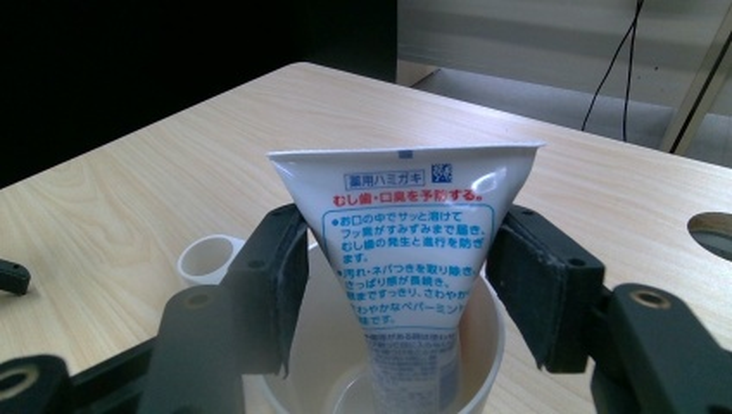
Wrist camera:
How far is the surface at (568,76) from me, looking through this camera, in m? Approx. 1.285 m
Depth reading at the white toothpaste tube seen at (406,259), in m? Approx. 0.081 m
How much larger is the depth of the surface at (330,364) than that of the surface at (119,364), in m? Approx. 0.113 m
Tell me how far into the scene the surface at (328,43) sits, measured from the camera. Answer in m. Approx. 1.018 m
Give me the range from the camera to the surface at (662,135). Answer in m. Approx. 1.246 m
